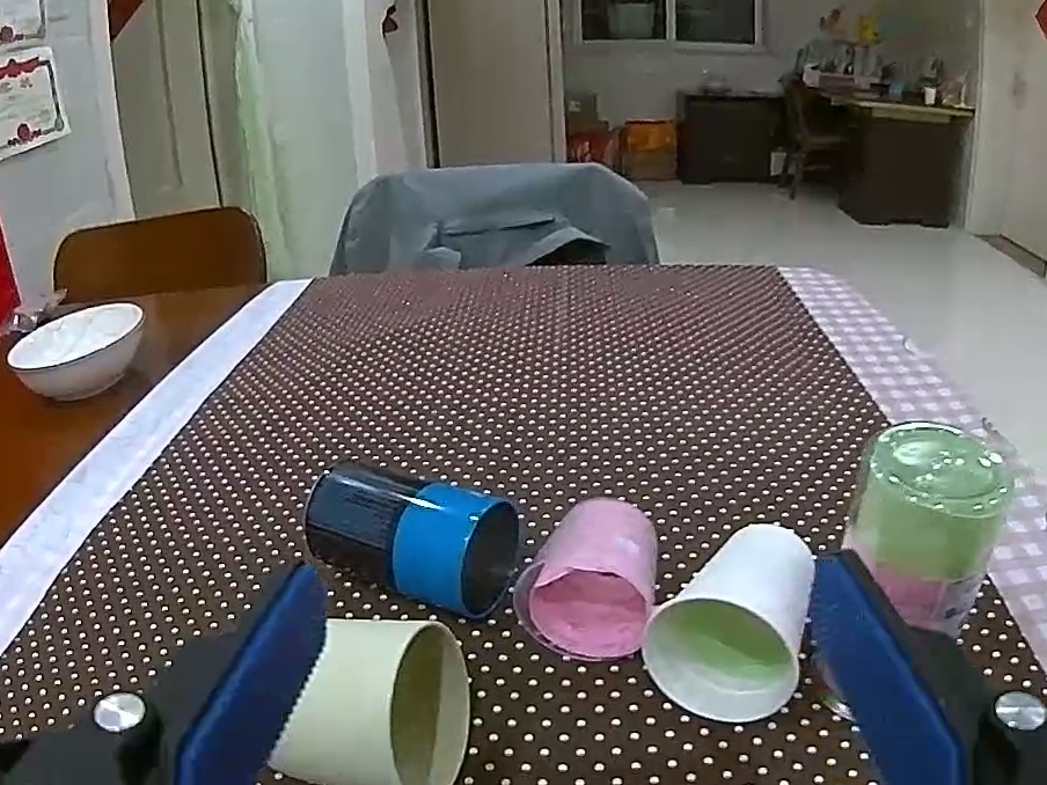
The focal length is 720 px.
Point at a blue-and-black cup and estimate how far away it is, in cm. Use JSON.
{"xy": [416, 536], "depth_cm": 35.0}
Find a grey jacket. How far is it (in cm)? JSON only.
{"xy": [497, 221], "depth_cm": 111.4}
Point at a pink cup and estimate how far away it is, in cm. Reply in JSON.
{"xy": [590, 580], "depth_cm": 34.0}
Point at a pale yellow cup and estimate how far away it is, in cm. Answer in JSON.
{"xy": [381, 708], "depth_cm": 23.2}
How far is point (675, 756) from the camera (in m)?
0.287
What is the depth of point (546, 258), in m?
1.093
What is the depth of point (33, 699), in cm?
28.9
